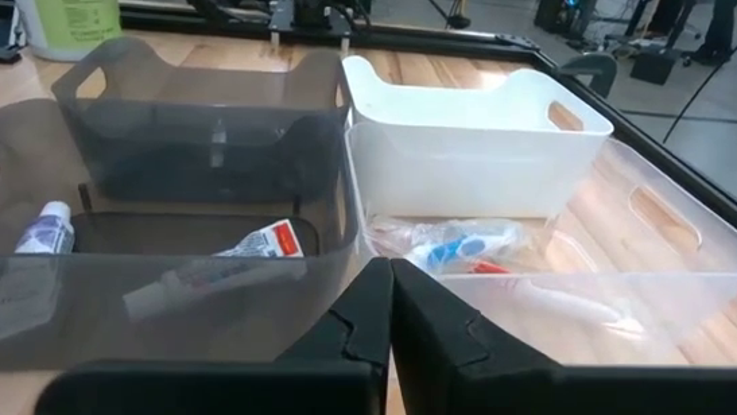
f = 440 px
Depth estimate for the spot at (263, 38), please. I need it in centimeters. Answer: That's 68.2 cm.
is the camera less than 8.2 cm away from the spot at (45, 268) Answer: no
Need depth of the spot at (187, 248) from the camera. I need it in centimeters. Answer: Depth: 28.6 cm.
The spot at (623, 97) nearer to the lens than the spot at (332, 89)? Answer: no
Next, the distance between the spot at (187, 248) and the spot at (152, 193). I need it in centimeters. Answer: It comes to 5.5 cm.
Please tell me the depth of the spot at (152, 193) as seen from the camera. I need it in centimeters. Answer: Depth: 30.7 cm.
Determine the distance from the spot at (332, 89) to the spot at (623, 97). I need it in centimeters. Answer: ~393.8 cm
